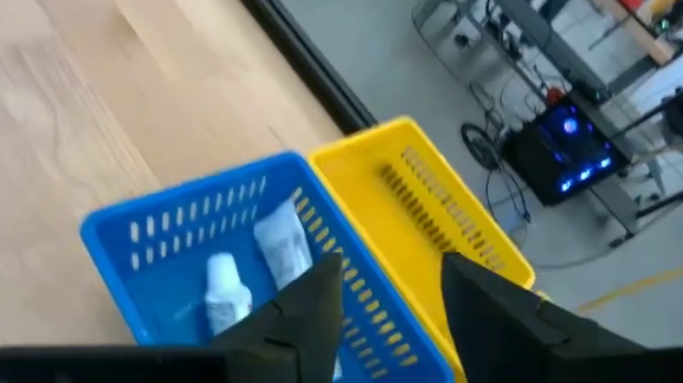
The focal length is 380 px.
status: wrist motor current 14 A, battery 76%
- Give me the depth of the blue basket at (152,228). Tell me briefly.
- The camera is 17.7 cm from the blue basket at (152,228).
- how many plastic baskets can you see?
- Two baskets
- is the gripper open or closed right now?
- It's open
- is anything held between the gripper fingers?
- No, there's nothing held between the fingers.
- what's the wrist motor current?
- The wrist motor current is 14 A.
